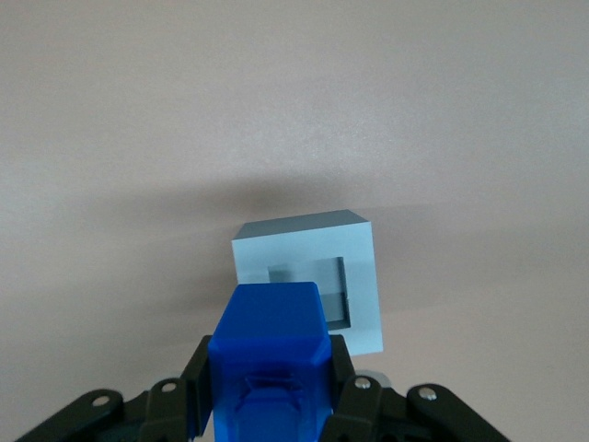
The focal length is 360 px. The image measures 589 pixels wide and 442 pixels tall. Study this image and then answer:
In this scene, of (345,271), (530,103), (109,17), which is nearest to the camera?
(345,271)

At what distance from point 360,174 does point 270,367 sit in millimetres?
208

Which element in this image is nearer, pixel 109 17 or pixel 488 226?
pixel 109 17

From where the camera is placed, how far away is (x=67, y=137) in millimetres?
290

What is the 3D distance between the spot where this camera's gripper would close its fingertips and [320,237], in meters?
0.091

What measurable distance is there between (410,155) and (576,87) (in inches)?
6.14

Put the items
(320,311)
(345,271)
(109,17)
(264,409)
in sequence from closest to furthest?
(264,409) < (320,311) < (345,271) < (109,17)

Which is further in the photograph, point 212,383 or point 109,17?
point 109,17

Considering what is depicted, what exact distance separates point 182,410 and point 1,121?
0.312m

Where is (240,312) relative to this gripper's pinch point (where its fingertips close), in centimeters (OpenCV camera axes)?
(-1.6, -1.2, 0.4)

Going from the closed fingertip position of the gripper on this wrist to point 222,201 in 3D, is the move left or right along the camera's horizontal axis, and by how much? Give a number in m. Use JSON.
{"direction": "left", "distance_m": 0.055}

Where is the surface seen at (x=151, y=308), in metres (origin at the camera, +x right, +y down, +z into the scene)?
(-0.130, 0.077, 0.311)

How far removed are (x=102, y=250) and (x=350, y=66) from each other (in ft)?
0.856

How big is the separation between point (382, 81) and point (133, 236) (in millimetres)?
248

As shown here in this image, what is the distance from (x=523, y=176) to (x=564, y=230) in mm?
65

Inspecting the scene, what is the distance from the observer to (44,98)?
0.285m

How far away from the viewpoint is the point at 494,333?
0.329 metres

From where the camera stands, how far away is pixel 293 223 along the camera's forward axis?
269 mm

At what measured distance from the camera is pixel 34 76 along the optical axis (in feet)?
0.928

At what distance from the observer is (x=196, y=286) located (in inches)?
12.22

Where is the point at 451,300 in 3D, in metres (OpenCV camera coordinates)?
(0.140, 0.072, 0.323)

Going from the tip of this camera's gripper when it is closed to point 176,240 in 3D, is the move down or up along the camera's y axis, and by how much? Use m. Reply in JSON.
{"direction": "up", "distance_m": 0.037}

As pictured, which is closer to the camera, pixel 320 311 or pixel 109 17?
pixel 320 311

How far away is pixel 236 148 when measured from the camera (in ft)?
0.976

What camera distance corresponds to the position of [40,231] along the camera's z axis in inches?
11.74

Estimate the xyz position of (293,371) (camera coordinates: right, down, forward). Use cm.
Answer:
(-0.2, 5.5, 13.0)

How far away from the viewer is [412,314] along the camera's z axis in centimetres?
32.3
